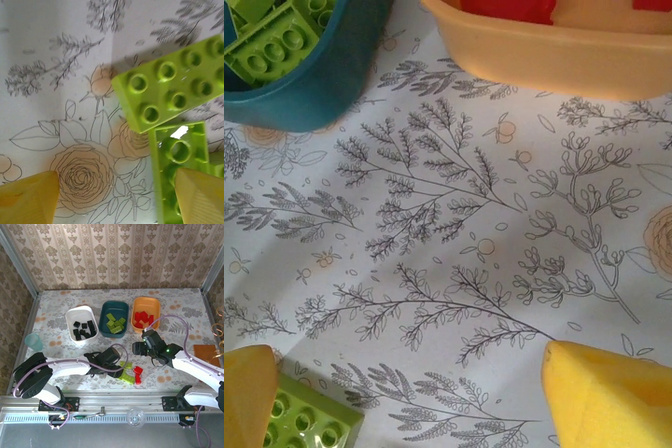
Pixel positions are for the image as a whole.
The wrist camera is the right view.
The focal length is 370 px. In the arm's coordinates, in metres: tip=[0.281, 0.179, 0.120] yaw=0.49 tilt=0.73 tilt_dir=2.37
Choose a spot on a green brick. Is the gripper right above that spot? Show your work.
Green brick: pixel (303, 419)
Spot straight below the gripper: (460, 338)
Offset right in the picture ≈ -0.078 m
Offset up in the picture ≈ -0.039 m
Picture right, in the arm's axes = (cos(yaw), sin(yaw)) = (cos(0.49), sin(0.49)) = (0.882, 0.471)
Picture up, in the arm's axes = (-sin(yaw), cos(yaw)) = (-0.471, 0.882)
Move = offset right × picture right + offset up × picture up = -0.078 × (0.882, 0.471) + (-0.039) × (-0.471, 0.882) = (-0.050, -0.071) m
Target = tip + move = (0.281, 0.179) + (-0.050, -0.071) = (0.231, 0.108) m
Length of the move = √((-0.050)² + (-0.071)²) = 0.087 m
Lined up (within 0.02 m)? 0.087 ≥ 0.02, so no
